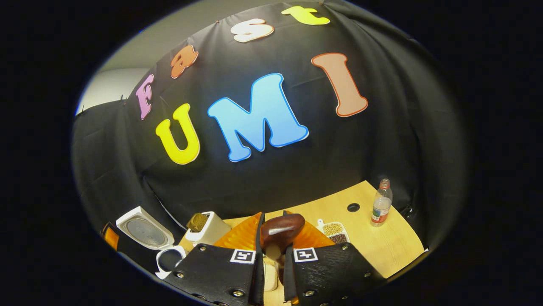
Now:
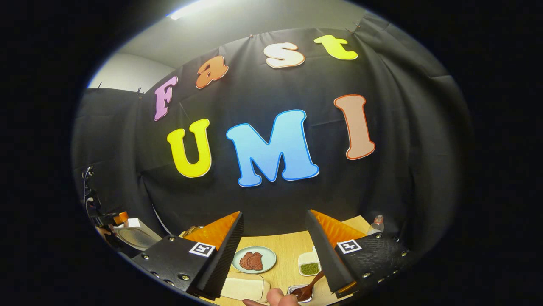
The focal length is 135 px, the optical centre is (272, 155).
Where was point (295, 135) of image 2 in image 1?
[275, 99]
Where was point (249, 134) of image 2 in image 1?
[229, 107]
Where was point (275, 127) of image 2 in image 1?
[253, 94]
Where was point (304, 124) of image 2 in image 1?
[282, 86]
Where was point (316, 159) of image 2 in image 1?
[303, 119]
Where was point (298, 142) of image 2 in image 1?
[280, 105]
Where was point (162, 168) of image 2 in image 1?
[159, 163]
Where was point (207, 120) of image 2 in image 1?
[187, 104]
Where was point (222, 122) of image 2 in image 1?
[201, 102]
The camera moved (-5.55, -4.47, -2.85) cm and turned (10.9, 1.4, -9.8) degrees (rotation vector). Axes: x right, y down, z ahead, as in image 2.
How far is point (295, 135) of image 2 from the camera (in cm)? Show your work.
Match in image 1: (275, 99)
Lens distortion: too large to triangulate
Depth by eye ≈ 50.3 cm
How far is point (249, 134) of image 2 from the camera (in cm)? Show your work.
Match in image 1: (229, 107)
Lens distortion: too large to triangulate
Depth by eye ≈ 53.2 cm
